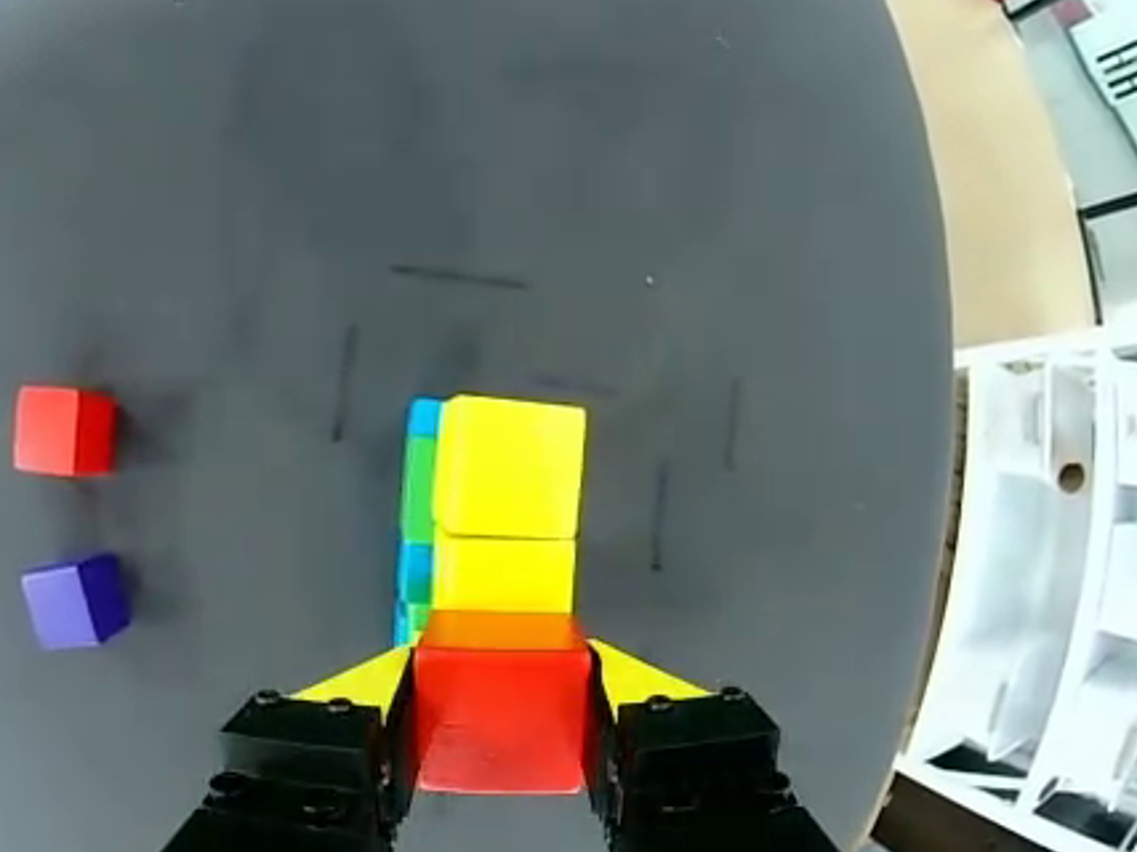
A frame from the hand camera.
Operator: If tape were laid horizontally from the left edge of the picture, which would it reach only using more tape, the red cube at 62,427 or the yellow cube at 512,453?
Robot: the yellow cube
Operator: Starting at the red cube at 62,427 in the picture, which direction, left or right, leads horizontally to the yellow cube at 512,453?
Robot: right
